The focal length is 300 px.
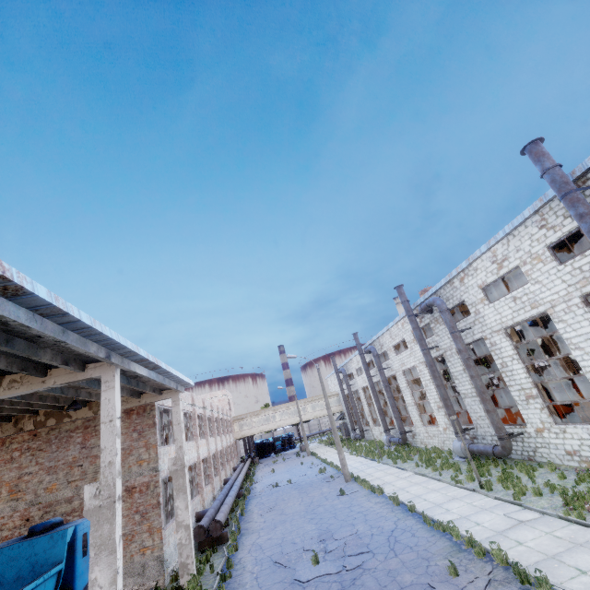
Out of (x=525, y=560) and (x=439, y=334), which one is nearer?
(x=525, y=560)

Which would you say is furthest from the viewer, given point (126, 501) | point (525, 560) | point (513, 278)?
point (513, 278)

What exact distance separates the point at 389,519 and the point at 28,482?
1674cm

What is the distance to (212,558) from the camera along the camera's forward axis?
47.3ft

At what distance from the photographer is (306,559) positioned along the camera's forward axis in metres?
11.8

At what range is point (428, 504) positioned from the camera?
14016mm

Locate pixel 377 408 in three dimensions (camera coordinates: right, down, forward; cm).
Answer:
(933, 1287, 3334)

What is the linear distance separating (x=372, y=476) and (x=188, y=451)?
13.4m

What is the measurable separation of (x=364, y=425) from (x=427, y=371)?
2268cm

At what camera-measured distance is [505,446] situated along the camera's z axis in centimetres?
1633

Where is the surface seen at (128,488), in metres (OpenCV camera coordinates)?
(-7.84, 9.10, 13.90)

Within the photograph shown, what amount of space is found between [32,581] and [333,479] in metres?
20.5

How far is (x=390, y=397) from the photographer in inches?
1177

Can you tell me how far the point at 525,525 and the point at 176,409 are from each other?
14763 mm

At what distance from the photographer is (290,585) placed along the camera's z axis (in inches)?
402

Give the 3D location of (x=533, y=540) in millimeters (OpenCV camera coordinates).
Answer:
(7403, 7632, 9164)

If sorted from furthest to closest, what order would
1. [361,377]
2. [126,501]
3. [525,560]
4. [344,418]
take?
[344,418]
[361,377]
[126,501]
[525,560]

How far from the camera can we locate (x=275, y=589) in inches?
403

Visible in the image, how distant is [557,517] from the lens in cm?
1001

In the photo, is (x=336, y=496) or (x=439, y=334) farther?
(x=439, y=334)

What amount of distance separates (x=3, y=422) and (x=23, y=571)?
7.76 m

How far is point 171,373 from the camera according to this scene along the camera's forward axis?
479 inches

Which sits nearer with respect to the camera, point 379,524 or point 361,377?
point 379,524
